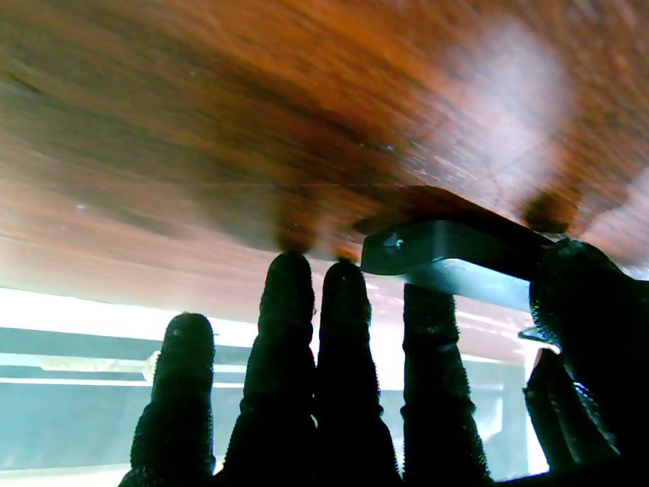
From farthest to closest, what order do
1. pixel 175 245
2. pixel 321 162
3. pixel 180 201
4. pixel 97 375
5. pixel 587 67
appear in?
pixel 97 375
pixel 175 245
pixel 180 201
pixel 321 162
pixel 587 67

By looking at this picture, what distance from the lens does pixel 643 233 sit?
0.091 metres

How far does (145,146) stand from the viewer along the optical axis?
0.261 feet

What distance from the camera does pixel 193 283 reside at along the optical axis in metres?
0.241

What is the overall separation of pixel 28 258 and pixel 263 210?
0.624 ft

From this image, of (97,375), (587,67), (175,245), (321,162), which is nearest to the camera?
(587,67)

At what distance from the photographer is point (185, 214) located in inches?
4.64

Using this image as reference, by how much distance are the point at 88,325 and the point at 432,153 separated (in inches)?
18.28

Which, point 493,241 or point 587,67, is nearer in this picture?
point 587,67

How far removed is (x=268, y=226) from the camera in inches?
4.73

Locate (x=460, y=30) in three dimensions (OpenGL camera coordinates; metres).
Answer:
(0.016, 0.026, -0.043)

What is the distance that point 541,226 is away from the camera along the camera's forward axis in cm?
8.6

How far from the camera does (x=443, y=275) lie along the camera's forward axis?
8.8 cm

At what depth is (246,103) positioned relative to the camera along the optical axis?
0.062 metres

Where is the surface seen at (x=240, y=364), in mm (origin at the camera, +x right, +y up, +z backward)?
(-112, -163, -504)

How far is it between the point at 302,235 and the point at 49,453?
1.425 ft

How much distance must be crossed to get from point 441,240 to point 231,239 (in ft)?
0.273

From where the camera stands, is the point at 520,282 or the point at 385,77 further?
the point at 520,282

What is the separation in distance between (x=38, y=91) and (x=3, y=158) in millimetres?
41

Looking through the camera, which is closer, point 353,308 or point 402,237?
point 402,237

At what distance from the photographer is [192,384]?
11.8 cm

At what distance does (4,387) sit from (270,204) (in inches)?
17.16

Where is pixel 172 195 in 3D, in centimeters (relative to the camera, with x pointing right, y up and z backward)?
(-4.2, 1.3, -10.4)
